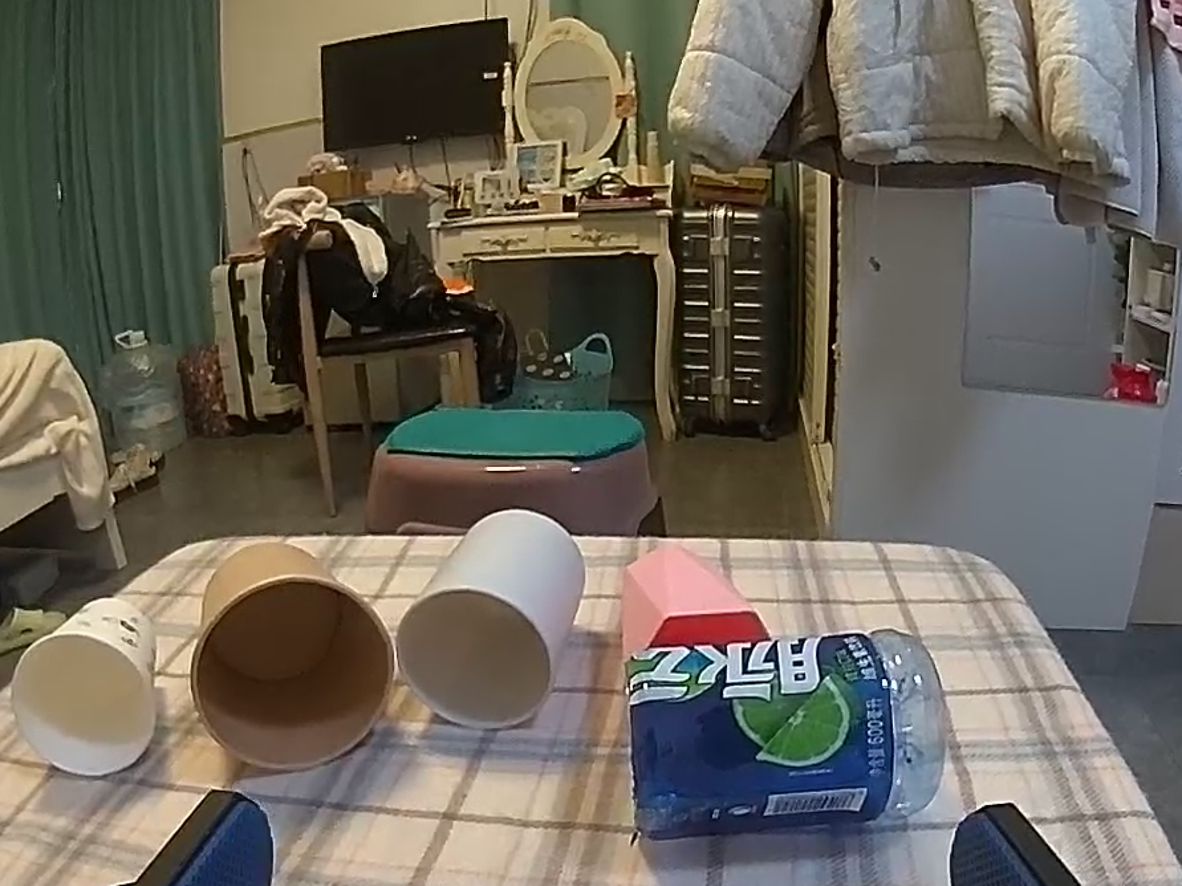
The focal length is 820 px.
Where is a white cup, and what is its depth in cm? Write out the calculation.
Position in the image: (479, 641)
Edges: (425, 593), (564, 641)
Apparent span = sqrt((564 - 425)^2 + (641 - 593)^2) = 147 px
Actual span: about 6.2 cm
Distance = focal length * actual span / apparent span = 820 * 6.2 / 147 = 34.6 cm
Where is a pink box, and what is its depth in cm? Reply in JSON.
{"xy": [678, 600], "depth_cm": 33.6}
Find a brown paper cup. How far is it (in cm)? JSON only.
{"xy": [295, 659], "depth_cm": 38.9}
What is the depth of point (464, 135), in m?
2.57
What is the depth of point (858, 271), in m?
1.17
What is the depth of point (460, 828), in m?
0.30
